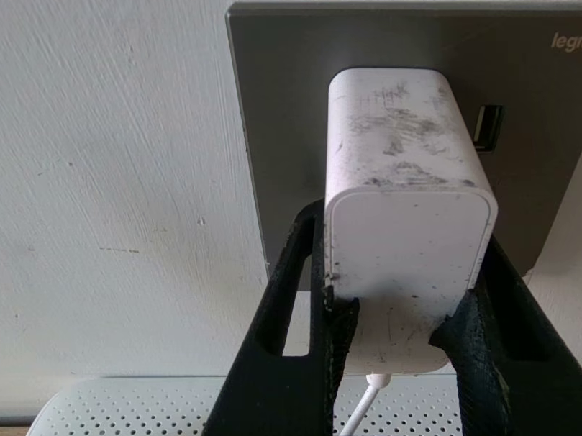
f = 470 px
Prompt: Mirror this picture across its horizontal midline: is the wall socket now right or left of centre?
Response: right

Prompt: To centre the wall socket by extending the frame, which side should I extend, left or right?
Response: right

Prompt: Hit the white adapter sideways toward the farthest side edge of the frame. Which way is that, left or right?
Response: left

